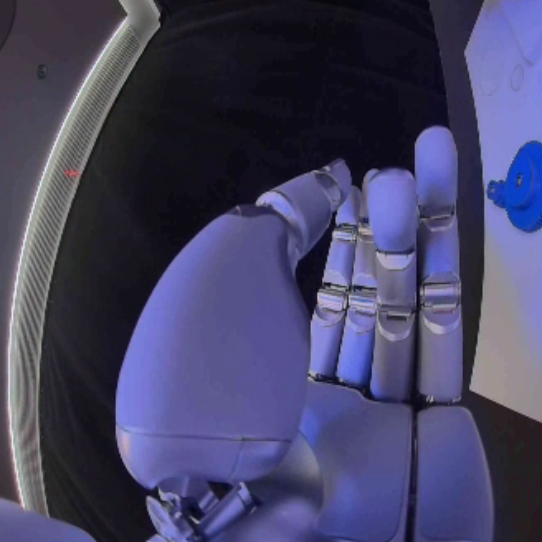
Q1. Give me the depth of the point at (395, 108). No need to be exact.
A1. 612 mm

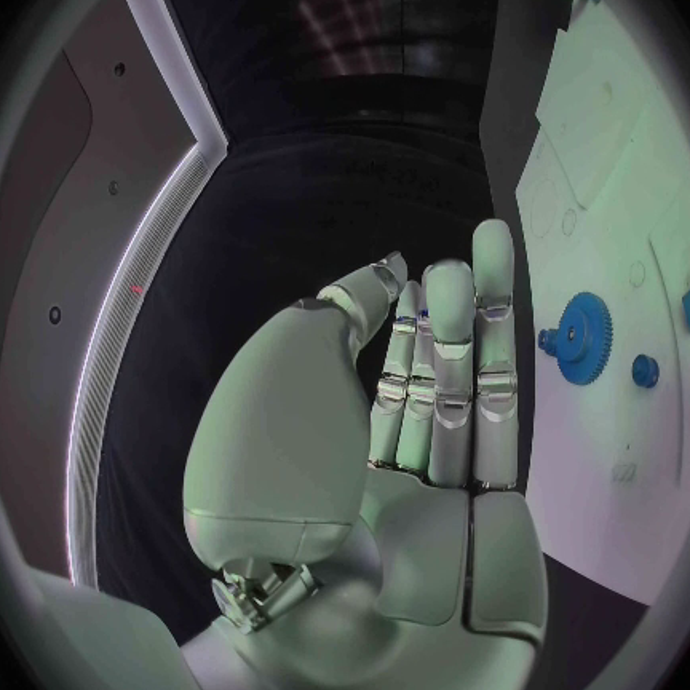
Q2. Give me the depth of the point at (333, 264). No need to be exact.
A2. 768 mm

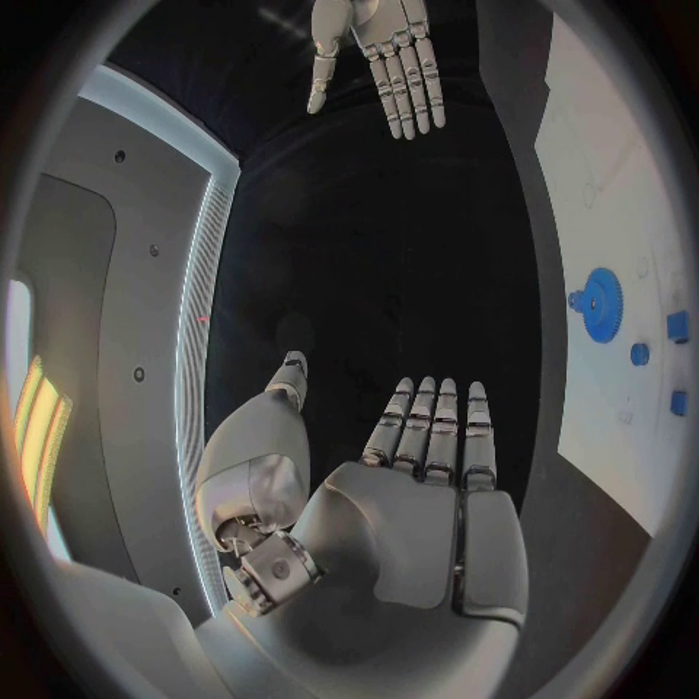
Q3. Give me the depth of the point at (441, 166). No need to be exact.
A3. 612 mm

